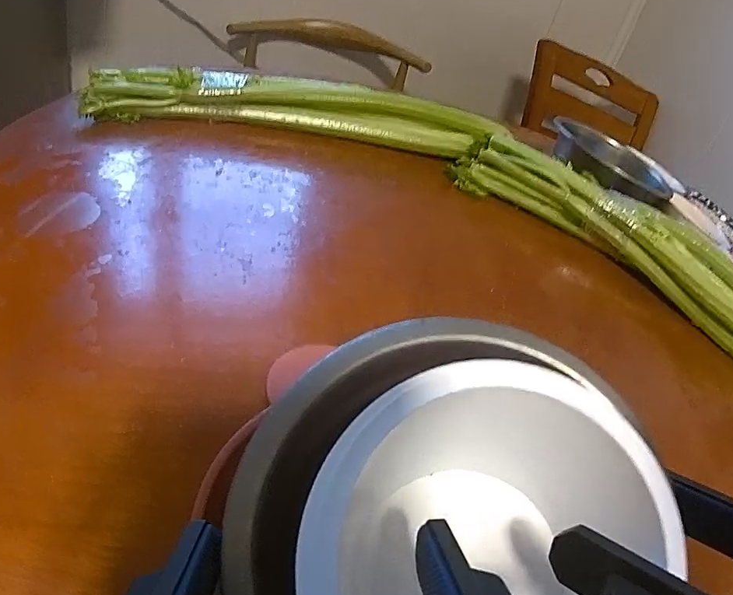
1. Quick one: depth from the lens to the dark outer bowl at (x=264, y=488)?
I'd estimate 105 mm.
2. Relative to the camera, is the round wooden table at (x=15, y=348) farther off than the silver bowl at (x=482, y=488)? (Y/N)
Y
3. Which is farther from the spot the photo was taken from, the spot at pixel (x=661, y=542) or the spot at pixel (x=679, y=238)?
The spot at pixel (x=679, y=238), by depth.
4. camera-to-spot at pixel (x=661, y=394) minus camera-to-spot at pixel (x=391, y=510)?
I'd say 171 mm.
